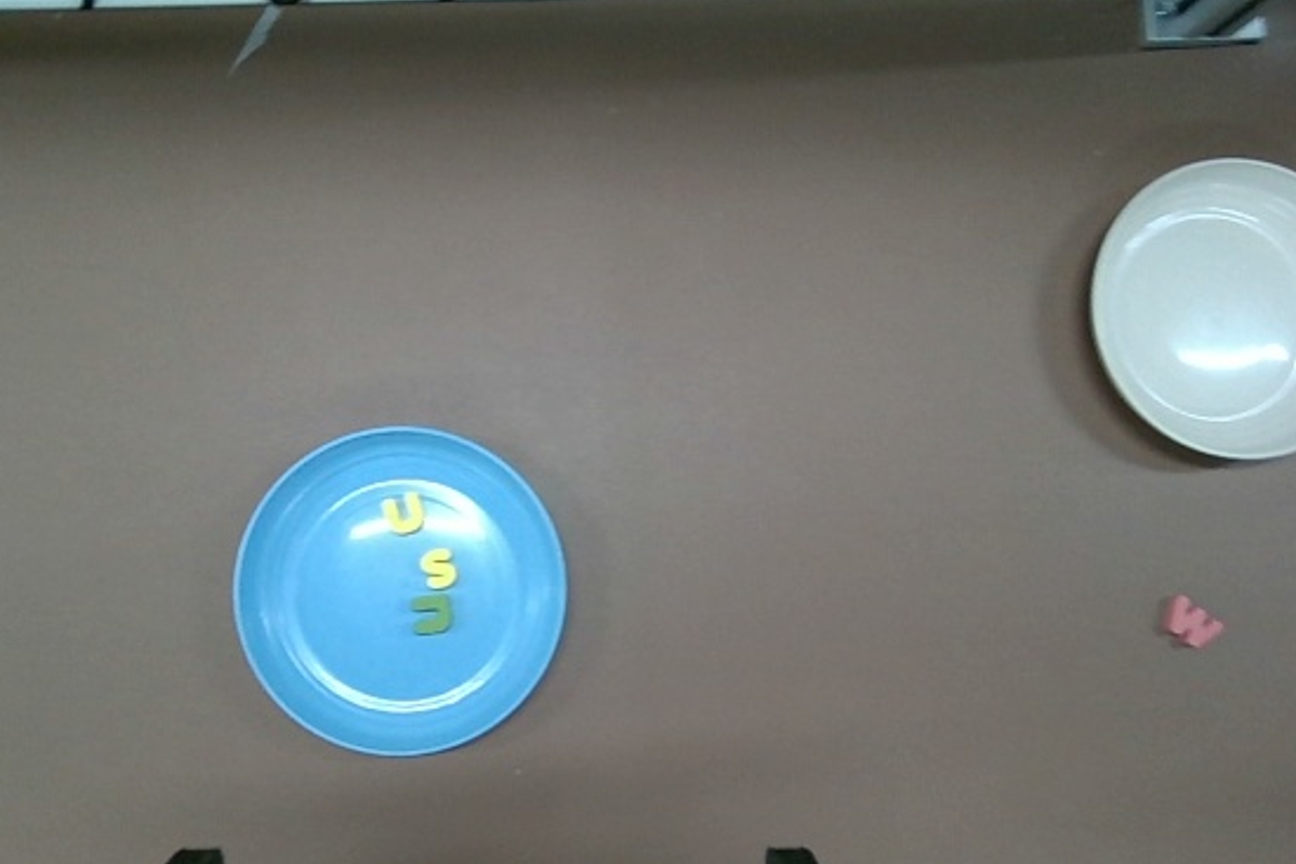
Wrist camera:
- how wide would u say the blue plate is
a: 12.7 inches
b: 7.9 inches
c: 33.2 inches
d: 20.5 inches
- b: 7.9 inches
